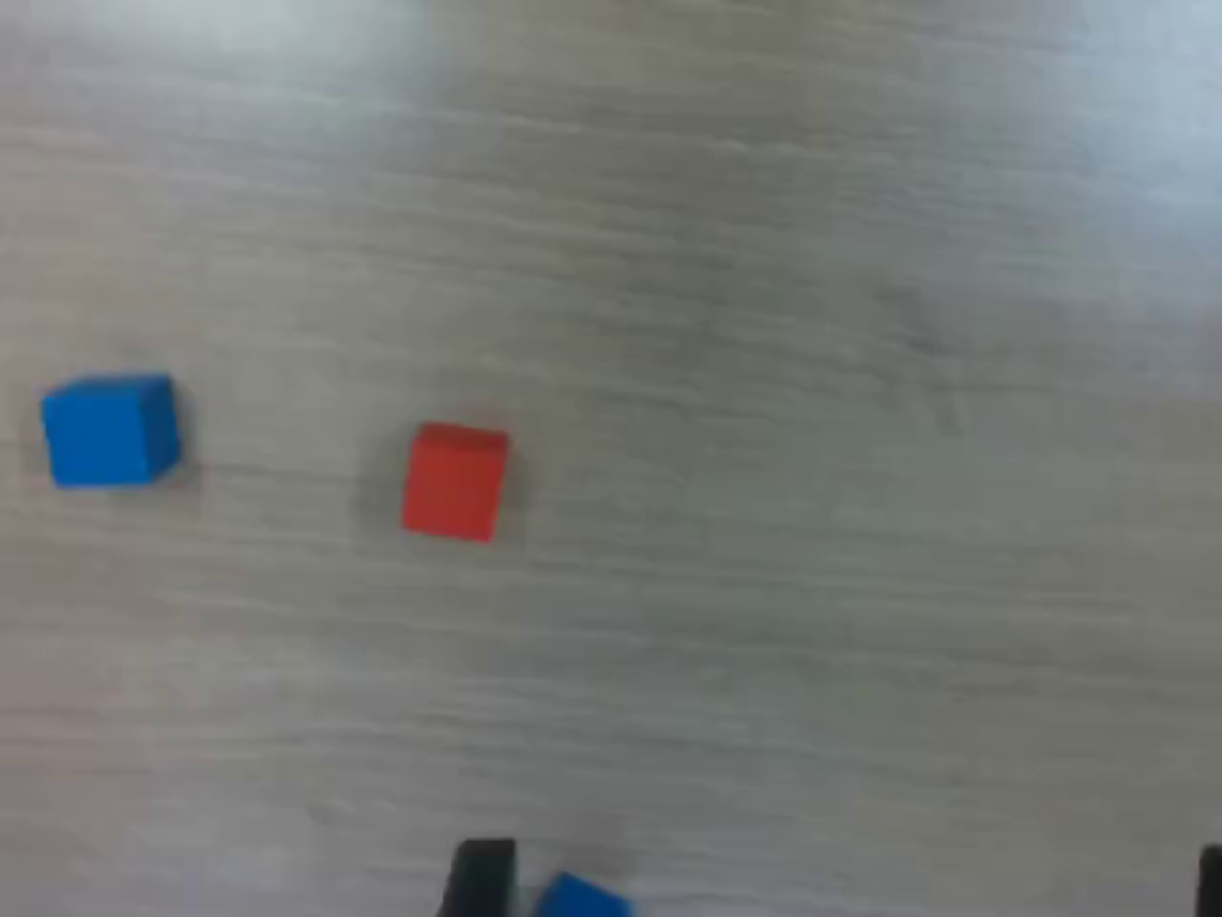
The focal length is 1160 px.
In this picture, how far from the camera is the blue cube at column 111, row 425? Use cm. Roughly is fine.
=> The camera is 30 centimetres from the blue cube at column 111, row 425.
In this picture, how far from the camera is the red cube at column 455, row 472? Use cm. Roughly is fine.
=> The camera is 31 centimetres from the red cube at column 455, row 472.
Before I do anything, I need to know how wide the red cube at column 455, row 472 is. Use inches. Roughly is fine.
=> Around 1 inch across.
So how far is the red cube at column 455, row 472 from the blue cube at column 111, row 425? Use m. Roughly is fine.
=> Around 0.09 metres.
